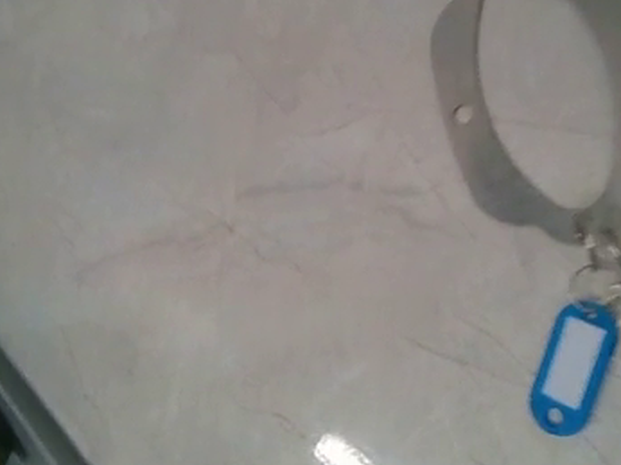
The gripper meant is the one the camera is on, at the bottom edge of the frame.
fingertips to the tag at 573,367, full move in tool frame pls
Right 8.5 centimeters / down 9.9 centimeters / forward 12.8 centimeters.

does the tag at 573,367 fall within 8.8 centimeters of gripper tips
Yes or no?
No.

